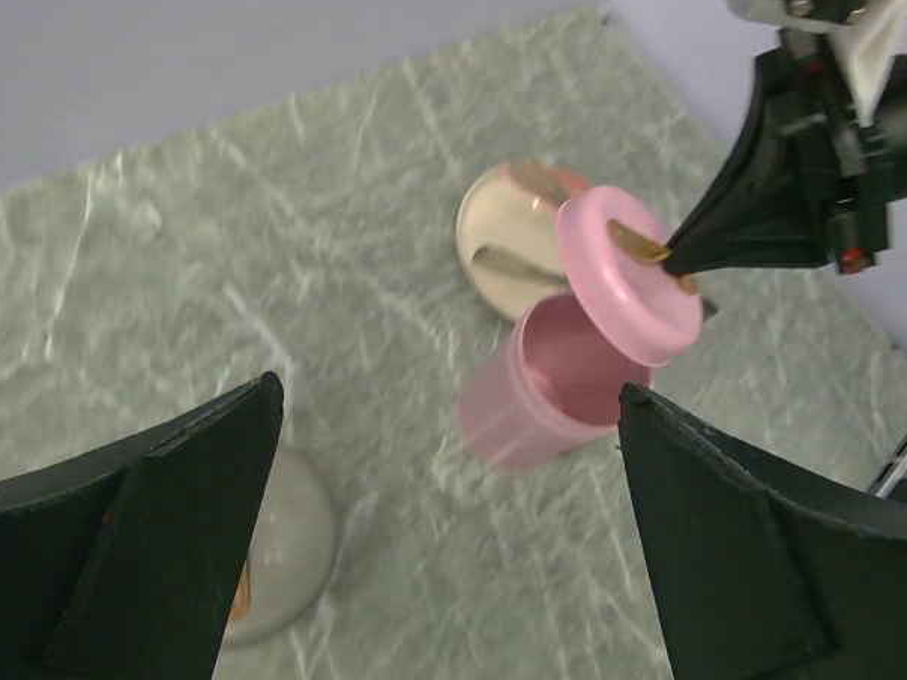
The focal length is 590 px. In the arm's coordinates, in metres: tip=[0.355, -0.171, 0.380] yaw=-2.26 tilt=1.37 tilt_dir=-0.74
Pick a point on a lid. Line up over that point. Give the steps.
Lid: at (632, 300)
Spot straight below the gripper: (337, 548)
Offset right in the image ≈ 0.114 m
Offset up in the image ≈ 0.096 m
Image right, in the arm's axes = (cos(yaw), sin(yaw)) = (cos(-2.26), sin(-2.26)) = (-0.636, -0.772)
Image up, in the arm's axes = (-sin(yaw), cos(yaw)) = (0.772, -0.636)
Move = offset right · image right + offset up · image up = 0.114 · (-0.636, -0.772) + 0.096 · (0.772, -0.636) = (0.002, -0.149) m
Target = tip + move = (0.355, -0.171) + (0.002, -0.149) = (0.357, -0.320) m
Length of the move = √(0.002² + (-0.149)²) = 0.149 m
Lined up before the move (within 0.02 m)? 0.149 ≥ 0.02, so no
